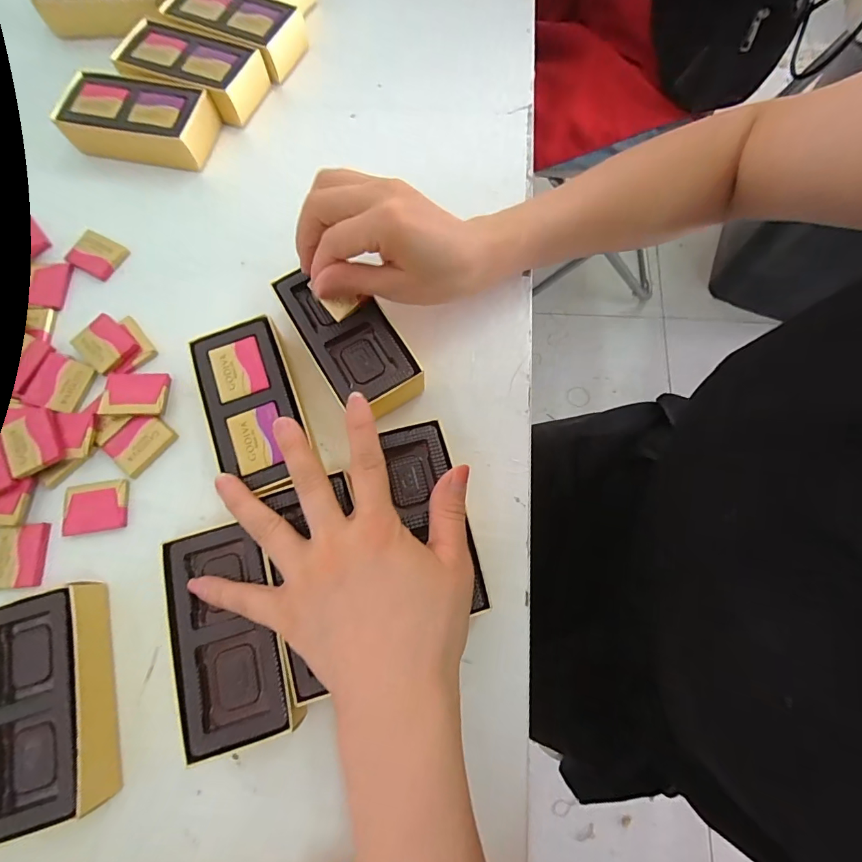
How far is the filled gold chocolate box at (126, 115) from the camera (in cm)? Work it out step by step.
Opposite edges: (54, 108), (218, 136)
Real span ≈ 13.9 cm
Span in pixels = √((218 - 54)² + (136 - 108)²) = 166 px
Focal length ≈ 440 px
Depth = focal length × real span / span in pixels = 440 × 13.9 / 166 = 36.8 cm
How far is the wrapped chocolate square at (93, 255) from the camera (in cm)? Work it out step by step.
Opposite edges: (74, 244), (119, 267)
Real span ≈ 4.0 cm
Span in pixels = √((119 - 74)² + (267 - 244)²) = 51 px
Depth = focal length × real span / span in pixels = 440 × 4.0 / 51 = 34.5 cm
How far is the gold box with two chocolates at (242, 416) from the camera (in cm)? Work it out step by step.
Opposite edges: (224, 328), (277, 487)
Real span ≈ 11.1 cm
Span in pixels = √((277 - 224)² + (487 - 328)²) = 168 px
Depth = focal length × real span / span in pixels = 440 × 11.1 / 168 = 29.1 cm
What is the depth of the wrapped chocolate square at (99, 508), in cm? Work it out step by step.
Opposite edges: (63, 509), (128, 509)
Real span ≈ 4.2 cm
Span in pixels = 128 - 63 = 65 px
Depth = focal length × real span / span in pixels = 440 × 4.2 / 65 = 28.4 cm
